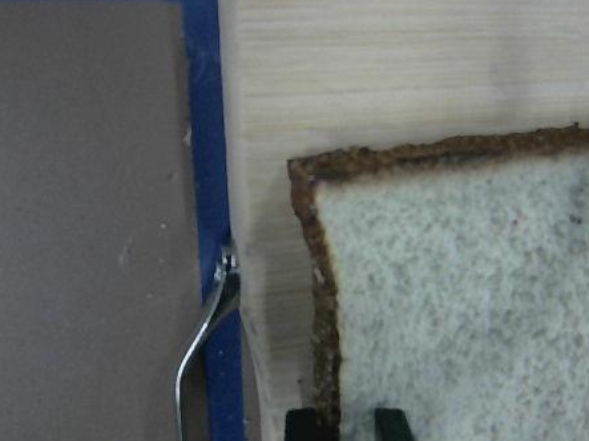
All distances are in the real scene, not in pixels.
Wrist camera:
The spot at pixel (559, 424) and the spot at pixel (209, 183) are 12 cm apart.
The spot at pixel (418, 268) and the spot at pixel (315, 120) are 4 cm apart.
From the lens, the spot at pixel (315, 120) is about 14 cm away.
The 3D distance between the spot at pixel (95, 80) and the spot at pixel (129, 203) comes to 3 cm.
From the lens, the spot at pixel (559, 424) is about 17 cm away.
